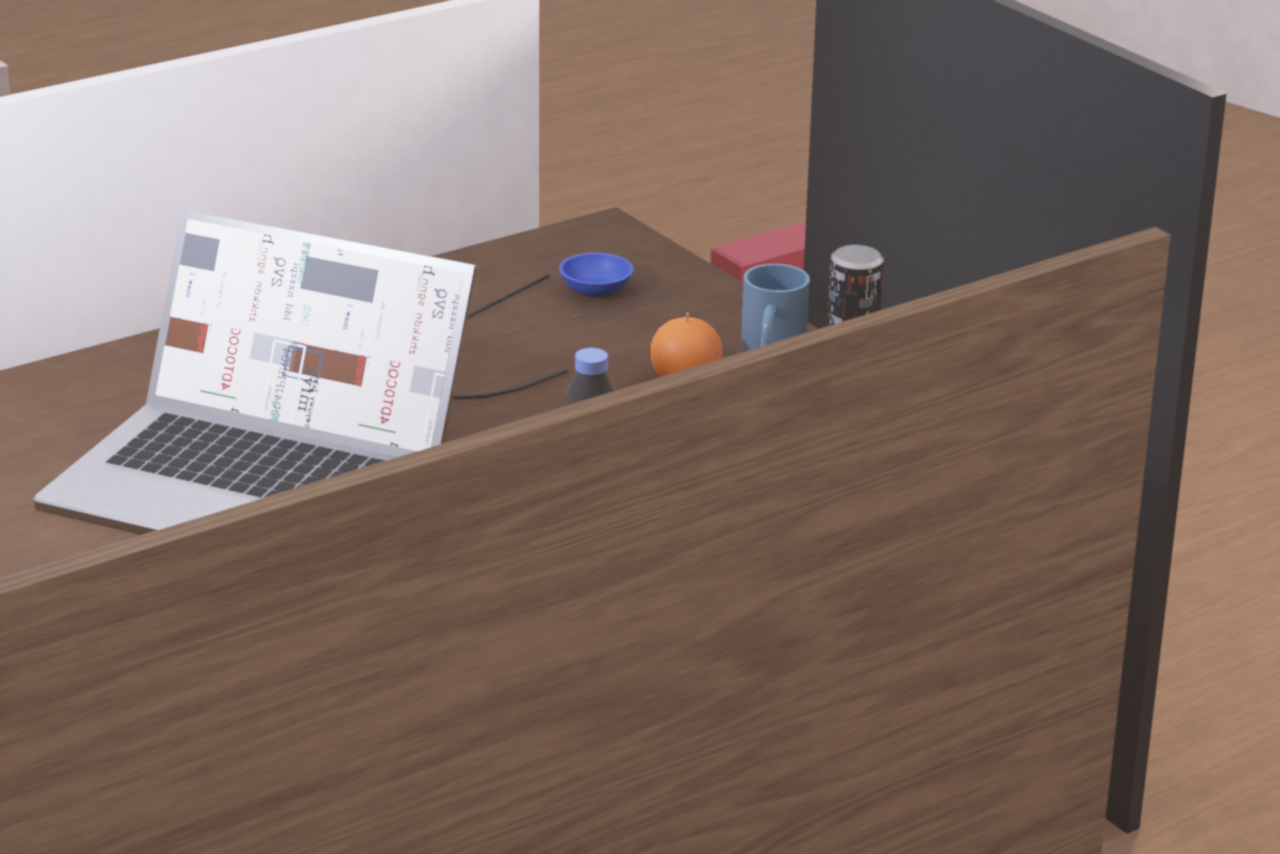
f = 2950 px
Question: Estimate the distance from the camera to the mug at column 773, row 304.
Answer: 2.98 meters or so.

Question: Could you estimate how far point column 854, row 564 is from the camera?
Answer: I'd estimate 2.59 meters.

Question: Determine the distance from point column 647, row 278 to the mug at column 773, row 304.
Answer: ~0.29 meters

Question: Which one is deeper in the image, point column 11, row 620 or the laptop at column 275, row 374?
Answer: My answer is the laptop at column 275, row 374.

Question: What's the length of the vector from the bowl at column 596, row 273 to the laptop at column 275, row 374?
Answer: Roughly 0.47 meters in a straight line.

